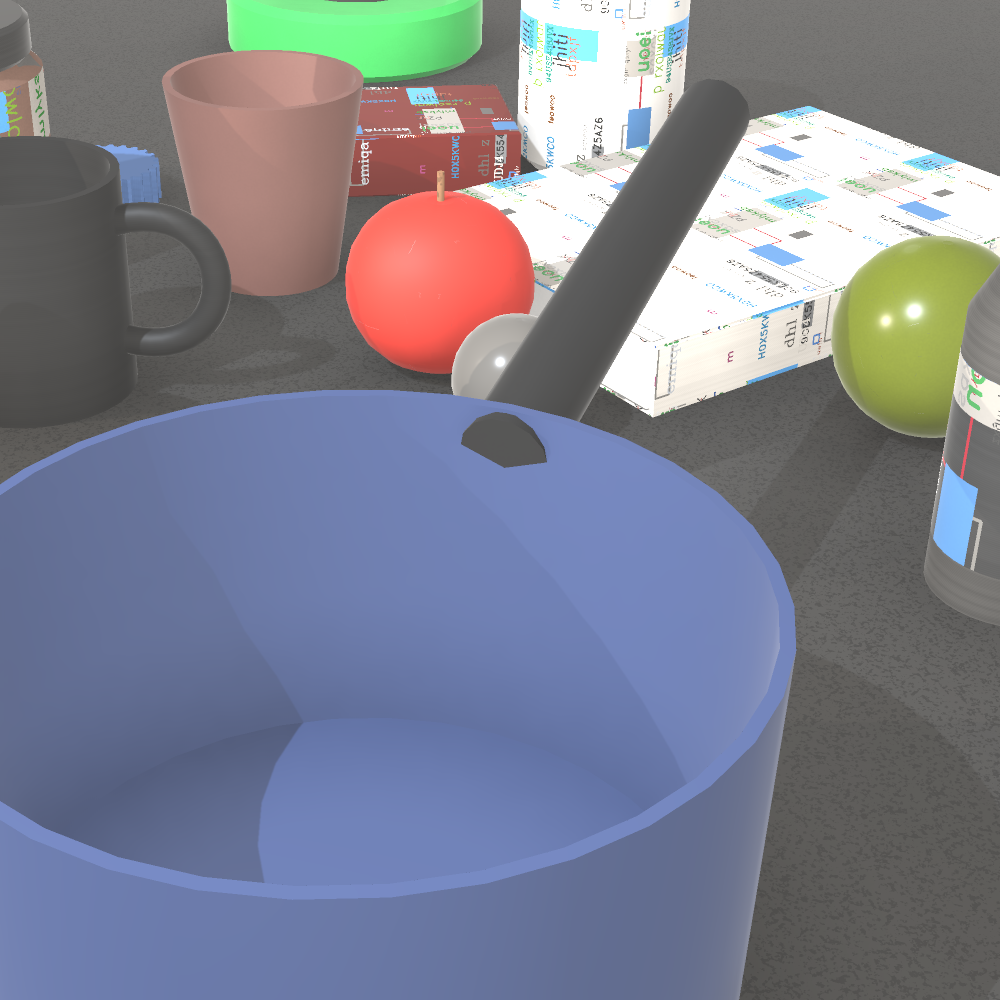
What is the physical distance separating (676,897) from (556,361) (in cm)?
15.9

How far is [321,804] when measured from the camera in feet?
1.403

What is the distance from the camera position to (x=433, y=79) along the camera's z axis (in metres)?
0.935

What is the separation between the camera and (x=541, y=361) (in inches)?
16.70

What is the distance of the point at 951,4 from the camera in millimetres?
1088

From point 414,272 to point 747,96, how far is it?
1.256 feet

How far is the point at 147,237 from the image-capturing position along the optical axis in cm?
74.0

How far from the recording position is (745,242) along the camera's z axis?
68.0 centimetres

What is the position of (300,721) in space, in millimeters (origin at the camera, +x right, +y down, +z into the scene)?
(-51, 56, 455)

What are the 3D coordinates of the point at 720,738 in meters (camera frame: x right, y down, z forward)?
(0.048, 0.052, 0.387)

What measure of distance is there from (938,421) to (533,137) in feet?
0.969

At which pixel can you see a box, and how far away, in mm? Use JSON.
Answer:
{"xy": [432, 139], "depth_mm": 777}

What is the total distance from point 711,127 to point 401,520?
160 millimetres

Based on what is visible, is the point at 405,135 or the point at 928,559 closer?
the point at 928,559

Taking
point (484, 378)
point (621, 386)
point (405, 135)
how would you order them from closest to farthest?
point (484, 378), point (621, 386), point (405, 135)

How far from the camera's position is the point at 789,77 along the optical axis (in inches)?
37.49

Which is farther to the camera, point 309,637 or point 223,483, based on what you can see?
point 309,637

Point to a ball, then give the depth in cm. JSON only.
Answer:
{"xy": [908, 330], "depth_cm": 56.5}

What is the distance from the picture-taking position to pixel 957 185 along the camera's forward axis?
0.739m
